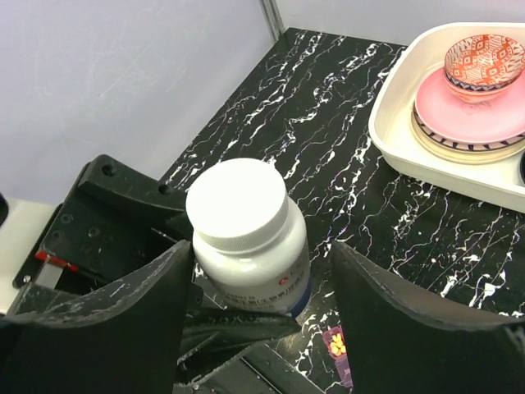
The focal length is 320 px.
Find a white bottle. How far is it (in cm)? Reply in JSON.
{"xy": [250, 244], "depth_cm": 11.9}
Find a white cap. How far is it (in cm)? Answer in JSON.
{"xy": [238, 199], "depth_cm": 12.2}
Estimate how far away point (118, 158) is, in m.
0.72
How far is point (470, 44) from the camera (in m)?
0.56
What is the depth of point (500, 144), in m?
0.53
